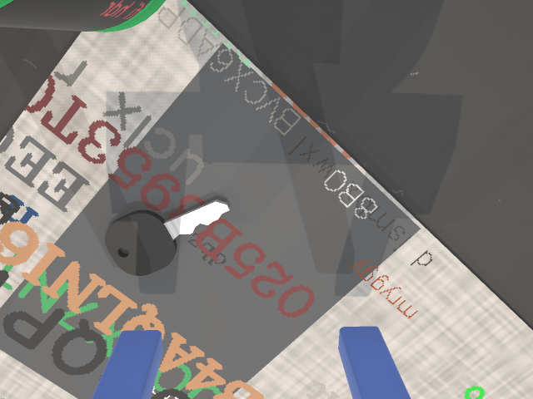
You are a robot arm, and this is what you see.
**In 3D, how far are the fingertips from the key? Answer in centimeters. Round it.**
Roughly 5 cm

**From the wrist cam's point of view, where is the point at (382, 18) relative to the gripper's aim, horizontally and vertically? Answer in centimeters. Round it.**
4 cm to the right and 10 cm up

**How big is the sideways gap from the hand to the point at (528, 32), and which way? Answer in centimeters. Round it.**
9 cm to the right

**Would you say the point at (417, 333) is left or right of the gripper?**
Right

